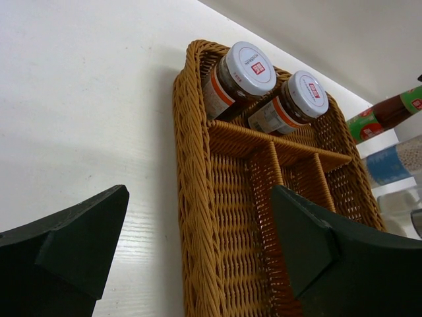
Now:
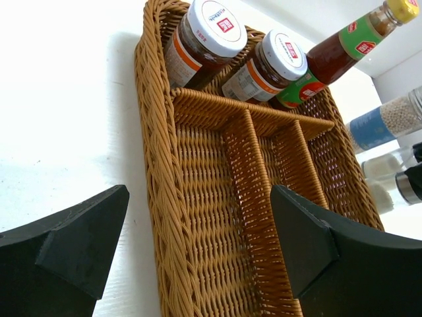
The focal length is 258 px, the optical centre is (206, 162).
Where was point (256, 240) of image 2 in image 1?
[274, 263]
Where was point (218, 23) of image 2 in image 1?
[252, 66]
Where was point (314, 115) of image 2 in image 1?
[332, 149]
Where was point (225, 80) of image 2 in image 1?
[251, 113]
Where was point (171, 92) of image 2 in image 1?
[207, 123]
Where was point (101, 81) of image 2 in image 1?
[143, 109]
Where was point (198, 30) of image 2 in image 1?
[235, 72]
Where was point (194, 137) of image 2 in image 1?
[221, 163]
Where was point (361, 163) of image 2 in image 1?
[376, 197]
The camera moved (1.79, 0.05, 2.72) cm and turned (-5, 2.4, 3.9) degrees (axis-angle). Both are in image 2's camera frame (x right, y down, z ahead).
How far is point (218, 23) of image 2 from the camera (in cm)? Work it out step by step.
Match in image 1: (252, 66)
Lens distortion: small
Corrected for the turn = (252, 66) rotated by (5, -2.4, -3.9) degrees = (235, 37)
Disparity in x = 235 - 218 = 17 px
Pixels from centre = 235 - 206 = 29 px
Depth = (focal length * move right - pixels from centre * move ahead) / disparity = (258 * 1.79 - 29 * 2.72) / 17 = (461.82 - 78.88) / 17 = 382.94 / 17 = 22.5 cm
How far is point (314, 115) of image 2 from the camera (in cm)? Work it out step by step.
Match in image 1: (332, 149)
Lens distortion: small
Corrected for the turn = (332, 149) rotated by (5, -2.4, -3.9) degrees = (318, 119)
Disparity in x = 318 - 314 = 4 px, too small to triangulate
Depth by eye ~ 40.1 cm
